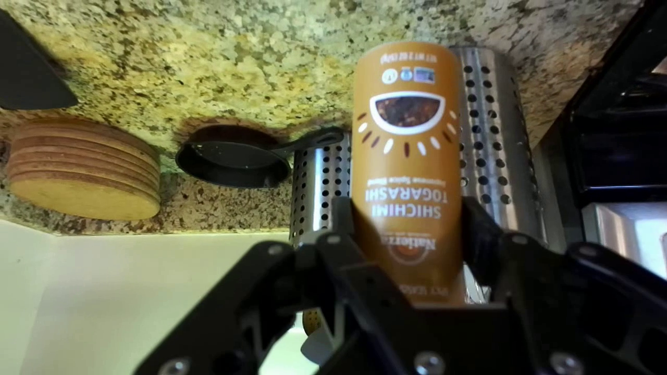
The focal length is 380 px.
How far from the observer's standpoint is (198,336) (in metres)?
0.08

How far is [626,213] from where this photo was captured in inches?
15.23

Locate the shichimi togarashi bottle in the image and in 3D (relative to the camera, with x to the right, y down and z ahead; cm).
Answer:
(406,129), at (2.7, -2.3, 14.8)

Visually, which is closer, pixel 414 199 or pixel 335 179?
pixel 414 199

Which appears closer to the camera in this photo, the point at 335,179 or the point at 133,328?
the point at 335,179

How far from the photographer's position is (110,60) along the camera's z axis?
0.38 meters

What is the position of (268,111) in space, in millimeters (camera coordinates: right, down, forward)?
(-82, -93, 463)

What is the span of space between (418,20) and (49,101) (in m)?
0.38

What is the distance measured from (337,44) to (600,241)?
328mm

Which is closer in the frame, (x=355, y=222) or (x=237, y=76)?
(x=355, y=222)

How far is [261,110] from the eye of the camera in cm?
46.1

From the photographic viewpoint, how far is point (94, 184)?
1.551ft

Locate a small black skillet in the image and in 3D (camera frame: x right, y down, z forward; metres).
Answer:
[232, 156], at (-0.153, -0.047, 0.565)

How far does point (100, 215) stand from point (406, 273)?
0.60m

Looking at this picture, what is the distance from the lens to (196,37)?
0.35m

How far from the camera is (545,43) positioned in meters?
0.35

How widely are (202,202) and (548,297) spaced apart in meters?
0.59

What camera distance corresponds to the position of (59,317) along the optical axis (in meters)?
0.60

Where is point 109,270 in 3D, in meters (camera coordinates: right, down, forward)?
(-0.368, 0.133, 0.619)
